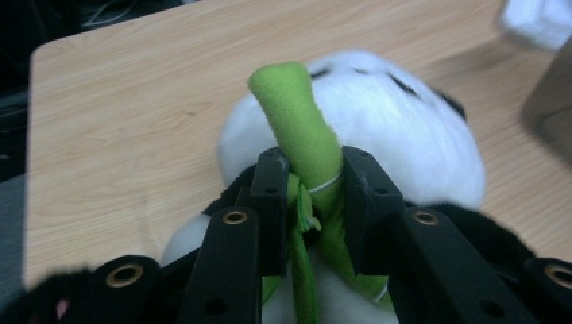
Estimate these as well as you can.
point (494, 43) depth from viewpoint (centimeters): 31
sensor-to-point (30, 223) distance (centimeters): 22
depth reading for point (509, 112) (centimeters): 26
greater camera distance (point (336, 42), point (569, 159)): point (336, 42)
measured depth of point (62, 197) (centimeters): 23
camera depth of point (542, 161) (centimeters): 23
